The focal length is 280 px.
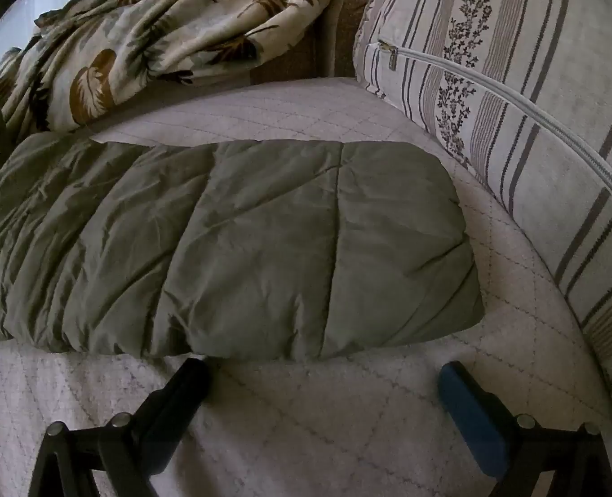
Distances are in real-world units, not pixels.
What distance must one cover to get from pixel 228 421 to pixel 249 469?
0.075ft

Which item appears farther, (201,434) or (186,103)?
(186,103)

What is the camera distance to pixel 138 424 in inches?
2.34

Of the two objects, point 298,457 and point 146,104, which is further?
point 146,104

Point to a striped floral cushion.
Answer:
[540, 152]

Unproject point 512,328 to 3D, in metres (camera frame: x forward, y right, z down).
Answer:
(0.117, 0.114, 0.041)

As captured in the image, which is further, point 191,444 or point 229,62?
point 229,62

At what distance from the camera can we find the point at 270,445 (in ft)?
0.29

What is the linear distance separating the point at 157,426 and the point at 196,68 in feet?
1.22

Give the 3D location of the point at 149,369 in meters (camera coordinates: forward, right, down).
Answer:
(0.108, -0.076, 0.055)

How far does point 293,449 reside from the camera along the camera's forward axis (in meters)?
0.09

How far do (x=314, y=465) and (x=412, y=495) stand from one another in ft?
0.15

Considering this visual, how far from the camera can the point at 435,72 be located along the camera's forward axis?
180 millimetres

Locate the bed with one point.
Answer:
[316, 436]

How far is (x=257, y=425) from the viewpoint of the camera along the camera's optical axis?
0.10 meters

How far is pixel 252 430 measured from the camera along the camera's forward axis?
0.09 meters

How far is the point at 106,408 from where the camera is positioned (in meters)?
0.09

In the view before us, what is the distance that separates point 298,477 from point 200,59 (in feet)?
1.34

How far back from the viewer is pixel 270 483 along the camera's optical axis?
0.260ft
